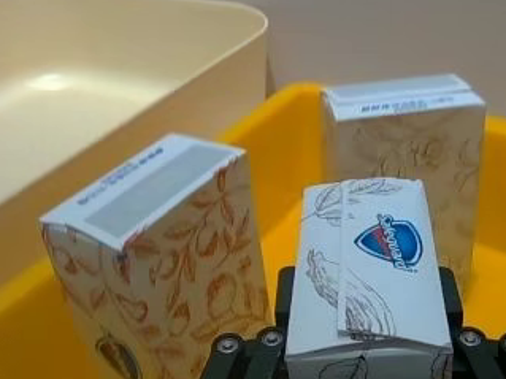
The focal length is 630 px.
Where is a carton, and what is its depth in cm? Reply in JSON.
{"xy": [153, 246], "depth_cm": 17.9}
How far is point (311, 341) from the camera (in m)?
0.140
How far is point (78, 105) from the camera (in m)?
0.482
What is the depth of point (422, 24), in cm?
38.3
